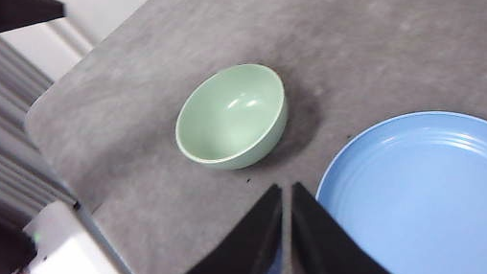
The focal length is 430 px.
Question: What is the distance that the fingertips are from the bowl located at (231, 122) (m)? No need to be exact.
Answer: 0.44

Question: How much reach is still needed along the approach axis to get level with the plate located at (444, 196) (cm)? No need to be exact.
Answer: 22

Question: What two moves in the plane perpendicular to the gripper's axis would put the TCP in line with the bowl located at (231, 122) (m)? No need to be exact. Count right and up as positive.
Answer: -0.07, -0.16

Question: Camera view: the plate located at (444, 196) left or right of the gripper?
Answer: right

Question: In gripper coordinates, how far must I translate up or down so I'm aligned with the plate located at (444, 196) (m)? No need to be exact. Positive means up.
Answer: -0.15

